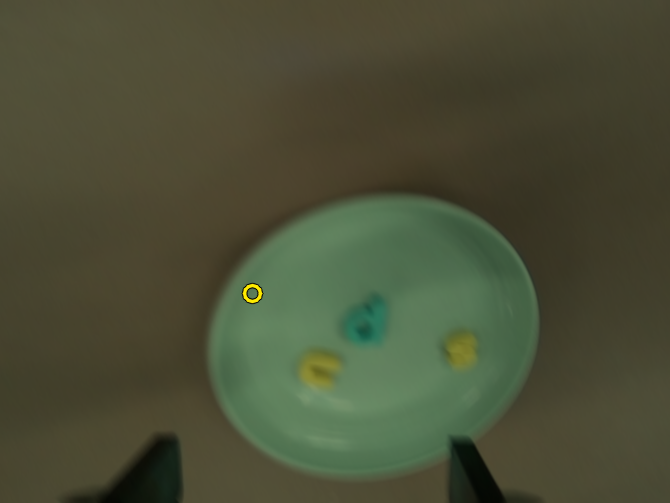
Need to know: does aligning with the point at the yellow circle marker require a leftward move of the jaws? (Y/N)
Y
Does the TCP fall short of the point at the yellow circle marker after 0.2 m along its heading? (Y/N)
N
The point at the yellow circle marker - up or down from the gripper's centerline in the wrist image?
up
